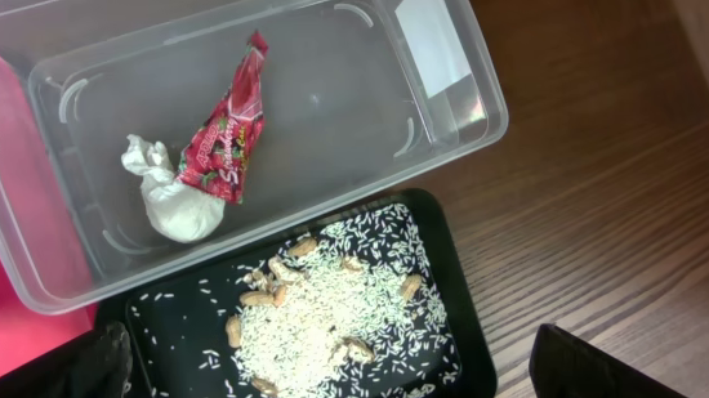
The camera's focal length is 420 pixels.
Measured from the camera, the spot at column 512, row 183 is 39.9cm away.
Measured from the camera, the spot at column 607, row 56 is 43.4cm away.
Measured from the camera, the spot at column 593, row 186 is 41.9cm away.
Measured from the camera, the spot at column 456, row 231 is 38.3cm away.
Measured from the camera, the spot at column 612, row 92 is 43.2cm away.
Measured from the camera, the spot at column 384, row 201 is 36.7cm away.
The distance between the lens and the spot at column 63, row 119 is 30.9cm.
The spot at column 63, row 119 lies at a distance from the spot at column 607, row 56 of about 50.5cm.
